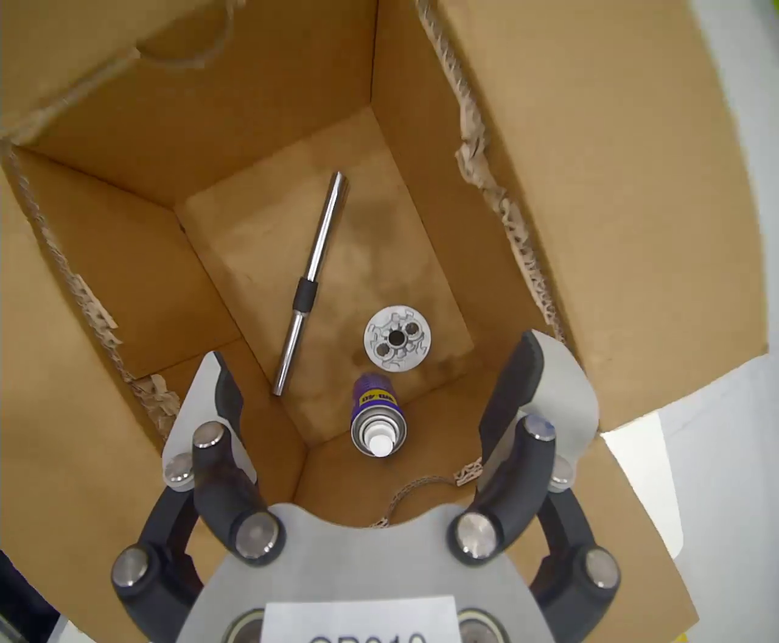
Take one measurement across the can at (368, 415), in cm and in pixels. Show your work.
Actual size ≈ 4.1 cm
Edges: (350, 415), (403, 415)
Size in the image = 403 - 350 = 53 px
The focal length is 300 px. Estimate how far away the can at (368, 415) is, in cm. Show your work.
Depth = focal length · actual size / size in the image = 300 · 4.1 / 53 = 23.2 cm
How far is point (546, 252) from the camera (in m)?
0.153
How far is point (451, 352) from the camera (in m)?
0.320
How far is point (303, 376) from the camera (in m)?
0.315
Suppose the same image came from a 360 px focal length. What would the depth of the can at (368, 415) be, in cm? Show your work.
Depth = focal length · actual size / size in the image = 360 · 4.1 / 53 = 27.8 cm
